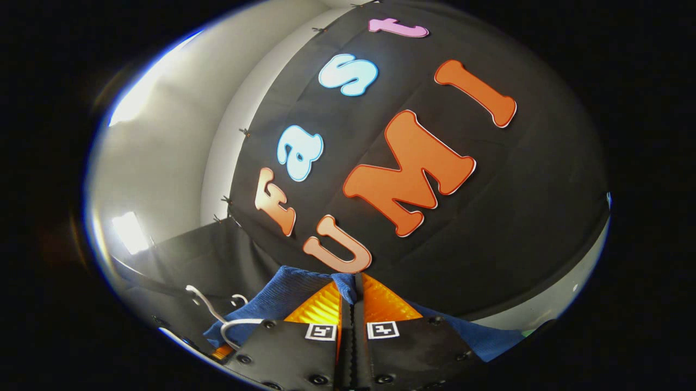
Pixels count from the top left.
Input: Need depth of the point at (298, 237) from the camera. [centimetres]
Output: Approximately 78.7 centimetres.
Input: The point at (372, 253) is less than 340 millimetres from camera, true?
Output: No
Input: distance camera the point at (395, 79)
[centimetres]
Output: Depth: 44.1 centimetres.
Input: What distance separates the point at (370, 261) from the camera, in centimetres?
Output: I'd estimate 68.5 centimetres.
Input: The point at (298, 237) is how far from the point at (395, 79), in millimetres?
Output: About 849 millimetres apart.
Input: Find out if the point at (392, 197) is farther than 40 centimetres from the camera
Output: Yes
